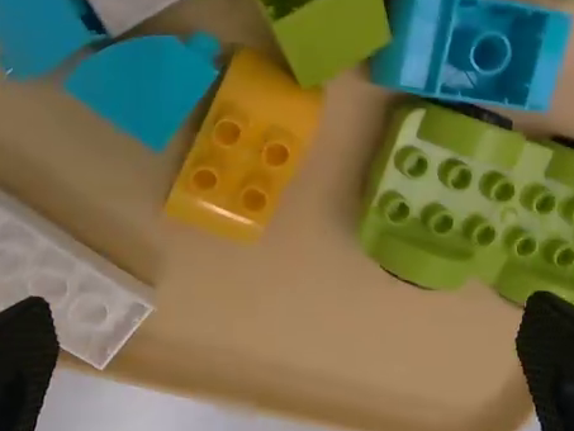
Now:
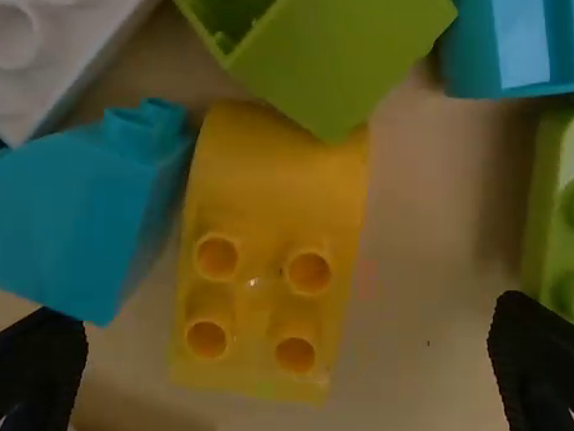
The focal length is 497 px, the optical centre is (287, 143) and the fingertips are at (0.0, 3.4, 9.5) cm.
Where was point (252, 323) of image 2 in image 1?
[233, 177]
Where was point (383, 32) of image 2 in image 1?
[352, 36]
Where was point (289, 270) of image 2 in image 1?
[266, 150]
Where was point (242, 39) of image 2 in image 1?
[285, 16]
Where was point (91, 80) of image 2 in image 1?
[167, 8]
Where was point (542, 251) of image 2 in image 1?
[380, 177]
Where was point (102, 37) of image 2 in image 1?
out of view
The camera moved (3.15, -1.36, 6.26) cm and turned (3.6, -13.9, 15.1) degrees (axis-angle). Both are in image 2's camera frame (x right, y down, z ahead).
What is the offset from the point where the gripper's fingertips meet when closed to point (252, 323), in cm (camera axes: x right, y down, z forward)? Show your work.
Same point in image 1: (233, 177)
Lens distortion: small
Without the rotation = (233, 177) rotated by (-3.6, 13.9, -15.1) degrees = (368, 206)
Shift in y = 206 - 323 = -117 px
Pixels from centre = 206 - 143 = 63 px
Depth = (focal length × move down - pixels from centre × move ahead) / shift = (497 × (-1.36) - 63 × 6.26) / (-117) = (-675.92 - 394.38) / (-117) = -1070.3 / (-117) = 9.1 cm
Right of the camera = (x - centre x) × depth / focal length = (252 - 287) × 9.1 / 497 = -0.6 cm
Down from the camera = (y - centre y) × depth / focal length = (323 - 143) × 9.1 / 497 = 3.3 cm
From the fingertips = (right, down, depth) - fingertips = (-0.6, 3.3, 9.1) - (0.0, 3.4, 9.5) = (-0.6, -0.1, -0.4) cm
Would the fingertips close on that exact spot? yes
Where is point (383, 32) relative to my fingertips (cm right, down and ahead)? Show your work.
Same point in image 1: (352, 36)
Lens distortion: small
Without the rotation = (352, 36) rotated by (-3.6, 13.9, -15.1) degrees = (450, 33)
Shift in x = 450 - 383 = 67 px
Pixels from centre = 450 - 287 = 163 px
Depth = (focal length × move right - pixels from centre × move ahead) / shift = (497 × 3.15 - 163 × 6.26) / 67 = (1565.55 - 1020.38) / 67 = 545.17 / 67 = 8.1 cm
Right of the camera = (x - centre x) × depth / focal length = (383 - 287) × 8.1 / 497 = 1.6 cm
Down from the camera = (y - centre y) × depth / focal length = (32 - 143) × 8.1 / 497 = -1.8 cm
From the fingertips = (right, down, depth) - fingertips = (1.6, -1.8, 8.1) - (0.0, 3.4, 9.5) = (1.6, -5.2, -1.4) cm
Would the fingertips close on that exact spot? no
